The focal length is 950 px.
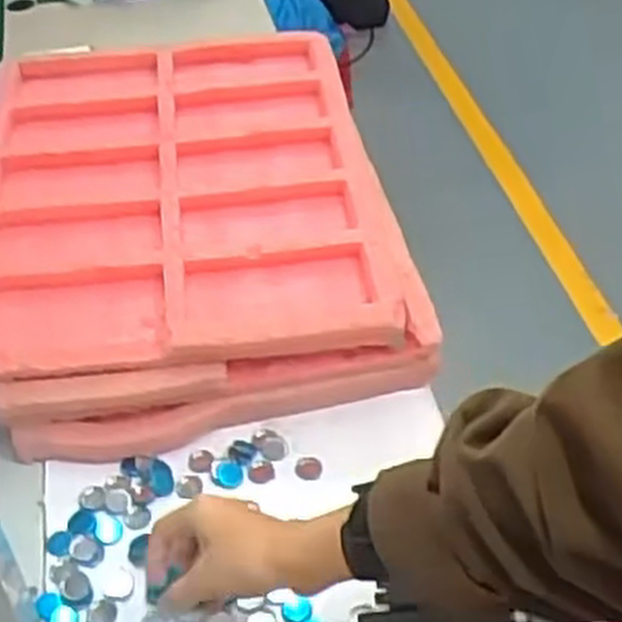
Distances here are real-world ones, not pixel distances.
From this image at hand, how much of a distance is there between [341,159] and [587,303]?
1.192 m

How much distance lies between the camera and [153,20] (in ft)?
4.316

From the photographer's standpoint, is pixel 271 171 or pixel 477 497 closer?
pixel 477 497

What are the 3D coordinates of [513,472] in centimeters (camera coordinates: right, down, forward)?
(8.1, 6.5, 38.6)

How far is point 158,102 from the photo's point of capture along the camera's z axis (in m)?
0.895

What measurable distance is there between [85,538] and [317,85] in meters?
0.484

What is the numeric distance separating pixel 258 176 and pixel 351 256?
137 mm

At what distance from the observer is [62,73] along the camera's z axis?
3.166 feet

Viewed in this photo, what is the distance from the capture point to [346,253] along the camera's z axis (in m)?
0.736

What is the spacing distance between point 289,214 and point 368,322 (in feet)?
0.476

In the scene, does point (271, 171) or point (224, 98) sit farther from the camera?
point (224, 98)

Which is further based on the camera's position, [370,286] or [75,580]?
[370,286]

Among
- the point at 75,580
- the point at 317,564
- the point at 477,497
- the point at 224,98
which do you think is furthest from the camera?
the point at 224,98

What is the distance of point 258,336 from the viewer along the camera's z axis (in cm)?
67.0

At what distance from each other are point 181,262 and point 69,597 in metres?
0.253

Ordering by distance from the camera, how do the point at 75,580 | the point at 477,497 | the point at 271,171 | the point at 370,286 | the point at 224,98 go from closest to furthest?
the point at 477,497, the point at 75,580, the point at 370,286, the point at 271,171, the point at 224,98

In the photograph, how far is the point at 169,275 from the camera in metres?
0.709

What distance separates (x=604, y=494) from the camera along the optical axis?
36.1 centimetres

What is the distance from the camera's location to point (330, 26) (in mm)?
1574

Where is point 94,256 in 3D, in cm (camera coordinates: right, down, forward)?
(-16.9, -4.3, 73.9)

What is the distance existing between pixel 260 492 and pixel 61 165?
355 millimetres

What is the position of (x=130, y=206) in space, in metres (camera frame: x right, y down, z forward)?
(-0.150, -0.086, 0.789)

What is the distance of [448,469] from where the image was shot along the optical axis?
41.0 centimetres
